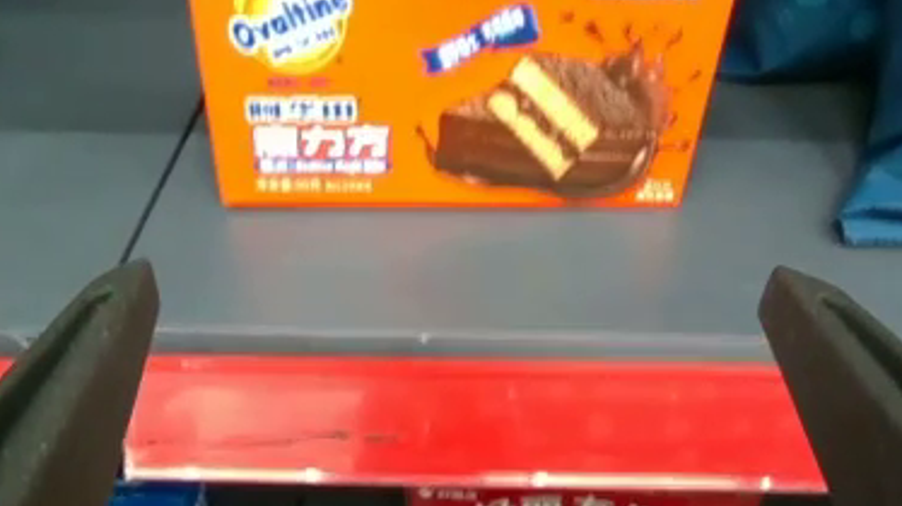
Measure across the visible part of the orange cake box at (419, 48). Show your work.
Actual size ≈ 18.0 cm
Edge pixels: (198, 48), (719, 48)
Apparent size = 719 - 198 = 521 px
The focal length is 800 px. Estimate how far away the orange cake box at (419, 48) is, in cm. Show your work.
Distance from the camera = focal length × actual size / apparent size = 800 × 18.0 / 521 = 27.6 cm
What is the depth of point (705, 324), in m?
0.26
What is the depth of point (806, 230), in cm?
29.8
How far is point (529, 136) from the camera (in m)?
0.30
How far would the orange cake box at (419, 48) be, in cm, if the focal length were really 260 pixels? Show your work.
Distance from the camera = focal length × actual size / apparent size = 260 × 18.0 / 521 = 9.0 cm
